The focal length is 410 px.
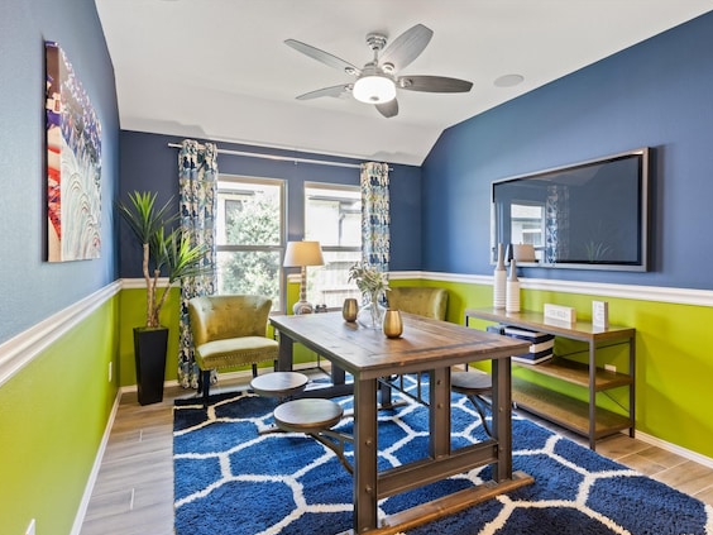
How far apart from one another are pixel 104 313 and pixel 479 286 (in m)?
3.30

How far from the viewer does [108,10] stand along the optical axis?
8.31ft

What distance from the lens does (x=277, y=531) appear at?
1.90 m

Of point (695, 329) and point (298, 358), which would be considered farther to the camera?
point (298, 358)

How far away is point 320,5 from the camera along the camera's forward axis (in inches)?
95.8

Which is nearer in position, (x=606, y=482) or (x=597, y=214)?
(x=606, y=482)

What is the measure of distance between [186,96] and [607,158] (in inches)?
138

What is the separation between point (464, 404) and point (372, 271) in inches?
63.3

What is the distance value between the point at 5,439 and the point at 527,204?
3.64m

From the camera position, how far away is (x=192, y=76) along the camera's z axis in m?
3.47

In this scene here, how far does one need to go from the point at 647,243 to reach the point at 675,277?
0.90 feet

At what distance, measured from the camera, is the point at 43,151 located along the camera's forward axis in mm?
1423

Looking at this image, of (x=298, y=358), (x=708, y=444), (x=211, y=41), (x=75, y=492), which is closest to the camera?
(x=75, y=492)

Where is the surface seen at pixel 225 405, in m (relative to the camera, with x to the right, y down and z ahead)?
(-1.07, 1.14, 3.46)

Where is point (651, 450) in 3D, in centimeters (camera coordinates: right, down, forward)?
(192, 119, 259)

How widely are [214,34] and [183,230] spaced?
1.79m

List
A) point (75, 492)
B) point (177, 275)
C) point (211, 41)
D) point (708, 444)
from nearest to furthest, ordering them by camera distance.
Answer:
1. point (75, 492)
2. point (708, 444)
3. point (211, 41)
4. point (177, 275)

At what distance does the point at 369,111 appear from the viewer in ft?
14.0

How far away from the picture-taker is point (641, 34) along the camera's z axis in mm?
2657

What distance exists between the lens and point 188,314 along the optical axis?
150 inches

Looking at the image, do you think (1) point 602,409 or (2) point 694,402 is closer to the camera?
(2) point 694,402

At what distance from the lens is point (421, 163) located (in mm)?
5174

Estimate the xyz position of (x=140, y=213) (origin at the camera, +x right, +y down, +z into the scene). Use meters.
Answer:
(-1.85, -0.47, 3.64)
